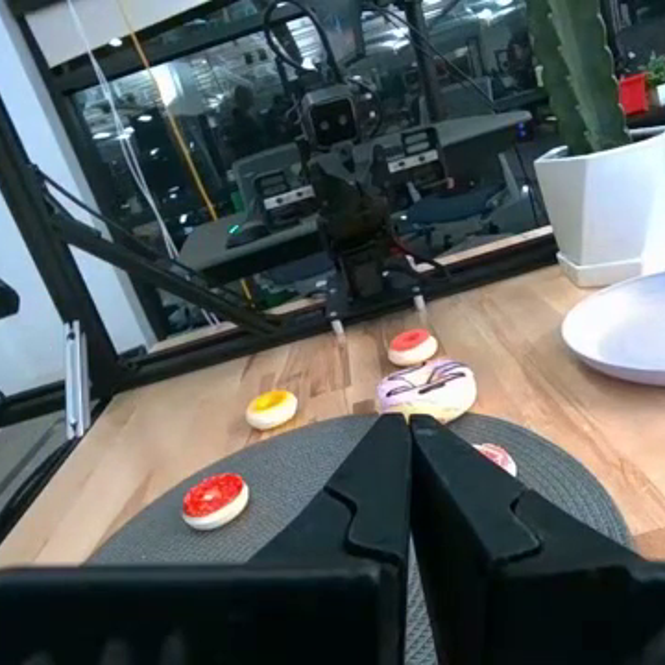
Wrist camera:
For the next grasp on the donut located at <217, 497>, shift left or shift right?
Left
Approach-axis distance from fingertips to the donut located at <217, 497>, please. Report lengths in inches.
10.5 in
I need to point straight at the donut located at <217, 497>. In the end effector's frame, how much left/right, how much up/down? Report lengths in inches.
Left 4.4 in, down 8.1 in
